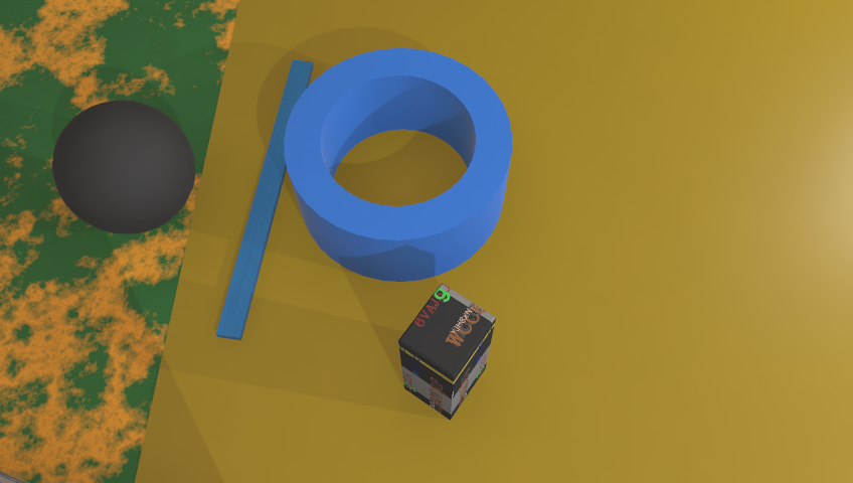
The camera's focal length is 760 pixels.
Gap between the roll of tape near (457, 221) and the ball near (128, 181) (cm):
4.8
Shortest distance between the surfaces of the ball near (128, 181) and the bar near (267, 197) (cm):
3.1
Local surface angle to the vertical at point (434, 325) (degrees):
90
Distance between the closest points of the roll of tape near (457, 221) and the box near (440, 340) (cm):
3.3
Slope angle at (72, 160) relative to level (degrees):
34
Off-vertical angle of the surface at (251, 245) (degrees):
90
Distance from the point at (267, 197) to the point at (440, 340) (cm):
15.4
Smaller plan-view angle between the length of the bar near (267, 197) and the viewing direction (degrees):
9
